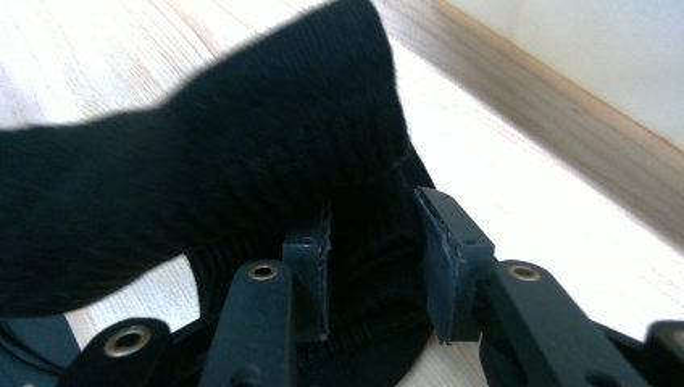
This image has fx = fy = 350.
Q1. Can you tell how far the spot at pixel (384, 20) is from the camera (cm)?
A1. Estimated at 14.6 centimetres.

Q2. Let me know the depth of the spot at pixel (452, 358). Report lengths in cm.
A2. Close to 10.3 centimetres.

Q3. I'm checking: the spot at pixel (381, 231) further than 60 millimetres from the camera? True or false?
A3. true

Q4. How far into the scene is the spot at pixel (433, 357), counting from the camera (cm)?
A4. About 10.1 centimetres from the camera.

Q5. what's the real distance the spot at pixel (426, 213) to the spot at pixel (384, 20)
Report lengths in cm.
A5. approx 10.0 centimetres

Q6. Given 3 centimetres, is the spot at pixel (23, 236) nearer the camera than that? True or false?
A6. false

